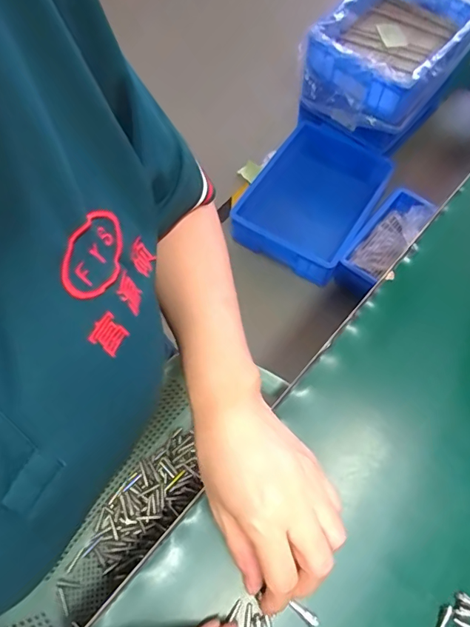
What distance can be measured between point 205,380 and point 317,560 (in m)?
0.128

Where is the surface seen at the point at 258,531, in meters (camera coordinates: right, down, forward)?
(0.013, 0.122, 0.259)

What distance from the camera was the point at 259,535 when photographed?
258 millimetres

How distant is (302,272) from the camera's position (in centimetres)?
118.0

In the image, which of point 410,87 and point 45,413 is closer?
point 45,413

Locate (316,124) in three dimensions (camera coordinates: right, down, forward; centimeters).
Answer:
(21.4, -49.2, 124.6)

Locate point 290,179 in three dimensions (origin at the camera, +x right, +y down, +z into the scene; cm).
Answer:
(16.8, -40.0, 142.5)

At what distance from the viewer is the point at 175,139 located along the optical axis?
348 millimetres

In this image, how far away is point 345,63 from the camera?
107.9 centimetres

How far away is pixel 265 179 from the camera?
1.475 meters

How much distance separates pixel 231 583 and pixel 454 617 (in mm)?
145

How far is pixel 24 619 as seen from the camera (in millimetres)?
387

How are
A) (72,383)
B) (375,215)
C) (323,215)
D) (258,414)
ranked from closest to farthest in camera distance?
(72,383)
(258,414)
(375,215)
(323,215)

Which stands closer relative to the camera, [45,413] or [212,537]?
[45,413]

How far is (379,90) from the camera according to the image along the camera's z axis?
108.2cm

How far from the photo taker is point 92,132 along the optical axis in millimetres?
225

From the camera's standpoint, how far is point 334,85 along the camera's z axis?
1136mm

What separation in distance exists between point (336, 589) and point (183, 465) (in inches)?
7.68

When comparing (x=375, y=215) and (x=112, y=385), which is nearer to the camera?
(x=112, y=385)

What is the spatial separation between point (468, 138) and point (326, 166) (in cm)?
45.8

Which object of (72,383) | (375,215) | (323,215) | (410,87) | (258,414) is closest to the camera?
(72,383)

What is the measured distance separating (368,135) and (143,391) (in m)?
1.106

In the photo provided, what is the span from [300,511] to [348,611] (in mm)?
94
